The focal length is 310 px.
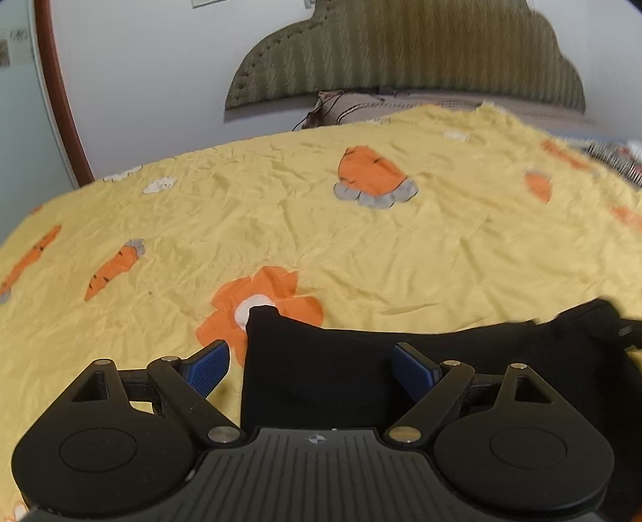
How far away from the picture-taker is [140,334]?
21.8cm

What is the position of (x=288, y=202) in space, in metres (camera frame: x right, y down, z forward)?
(-0.037, -0.068, 0.353)

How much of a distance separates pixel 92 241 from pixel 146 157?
1026mm

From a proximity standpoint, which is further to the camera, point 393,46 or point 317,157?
point 393,46

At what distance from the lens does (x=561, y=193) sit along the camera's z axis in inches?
13.42

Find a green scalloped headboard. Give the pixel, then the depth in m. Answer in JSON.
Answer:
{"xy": [402, 57], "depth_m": 1.065}

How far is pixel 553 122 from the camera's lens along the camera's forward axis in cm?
91.4

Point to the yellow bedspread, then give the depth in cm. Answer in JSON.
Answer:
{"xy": [361, 251], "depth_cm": 27.2}

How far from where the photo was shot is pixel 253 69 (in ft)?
3.327

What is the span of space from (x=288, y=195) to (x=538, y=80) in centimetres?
174.9

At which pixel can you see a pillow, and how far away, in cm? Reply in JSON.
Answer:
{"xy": [361, 107], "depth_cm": 87.0}

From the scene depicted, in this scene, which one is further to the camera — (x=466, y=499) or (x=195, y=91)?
(x=195, y=91)

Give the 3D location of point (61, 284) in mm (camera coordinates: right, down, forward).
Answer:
(-317, 25, 279)

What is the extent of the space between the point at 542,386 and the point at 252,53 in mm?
1273

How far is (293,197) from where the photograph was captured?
0.362m

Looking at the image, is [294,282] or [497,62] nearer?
[294,282]

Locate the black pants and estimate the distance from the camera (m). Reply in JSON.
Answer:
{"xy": [328, 367], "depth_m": 0.160}

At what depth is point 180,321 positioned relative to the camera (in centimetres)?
22.6

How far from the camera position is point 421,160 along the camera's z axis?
0.430m

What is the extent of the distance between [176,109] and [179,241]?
1.067 m

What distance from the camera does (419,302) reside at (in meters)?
0.221
